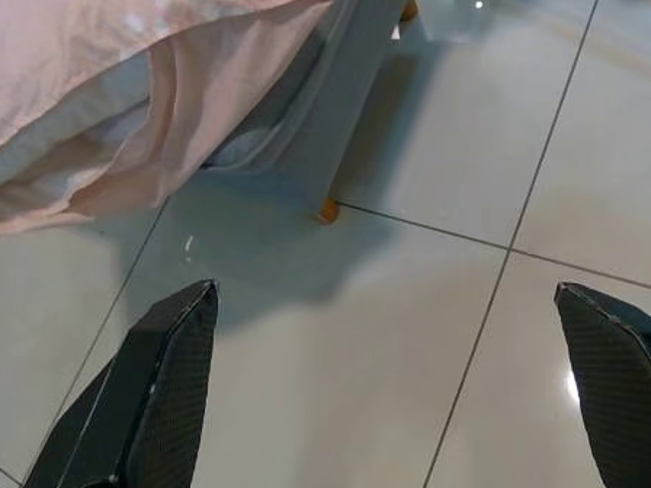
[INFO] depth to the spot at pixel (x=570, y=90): 883mm.
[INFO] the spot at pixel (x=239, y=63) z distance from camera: 500mm.
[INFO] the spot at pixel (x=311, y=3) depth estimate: 477mm.
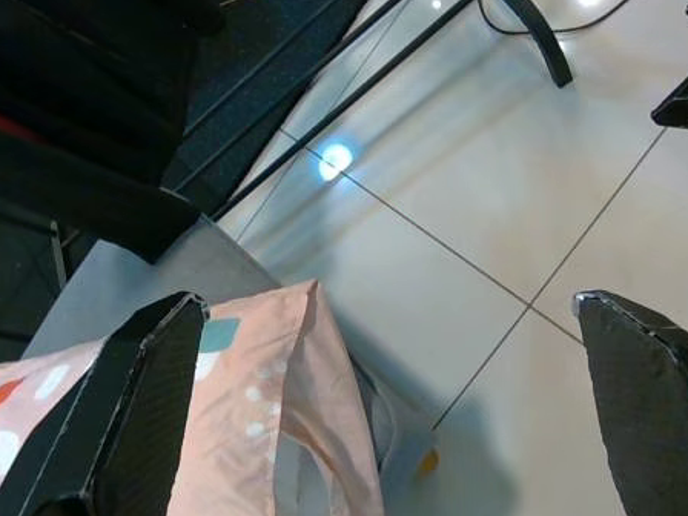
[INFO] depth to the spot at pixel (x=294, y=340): 517mm.
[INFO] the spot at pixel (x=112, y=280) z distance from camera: 838mm.
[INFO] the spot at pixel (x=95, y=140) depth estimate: 778mm.
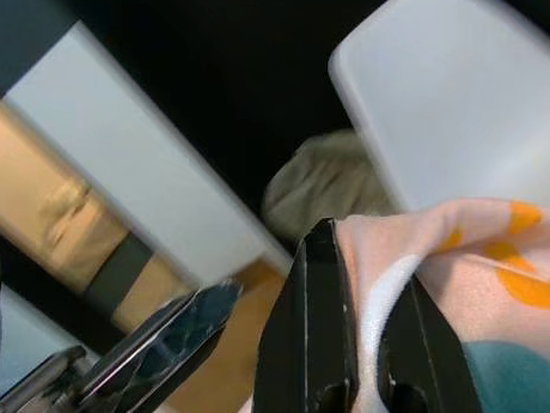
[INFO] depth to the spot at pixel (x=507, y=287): 97mm.
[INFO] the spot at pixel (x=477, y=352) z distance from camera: 93mm.
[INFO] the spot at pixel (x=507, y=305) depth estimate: 95mm.
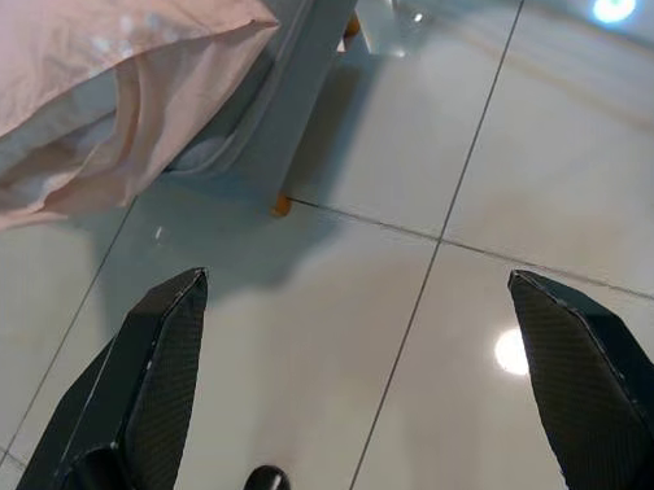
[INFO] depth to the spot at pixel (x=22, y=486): 64mm.
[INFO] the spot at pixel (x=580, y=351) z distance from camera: 88mm.
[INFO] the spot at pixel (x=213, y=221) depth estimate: 986mm.
